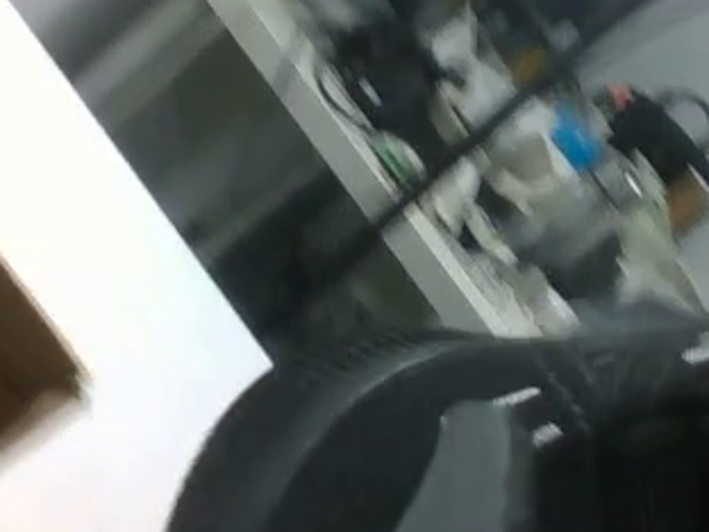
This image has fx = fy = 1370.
[INFO] distance from the cluttered bench at (462, 155) to pixel (173, 198) (metres): 0.4
[INFO] Euclidean distance pixel (110, 114) to pixel (623, 167) (metres): 0.8
[INFO] pixel (182, 217) z-depth (metres): 1.5
[INFO] nearer the camera, pixel (564, 26) or the cluttered bench at (462, 155): cluttered bench at (462, 155)
[INFO] sensor-to-pixel (212, 37) distance (metres): 1.4
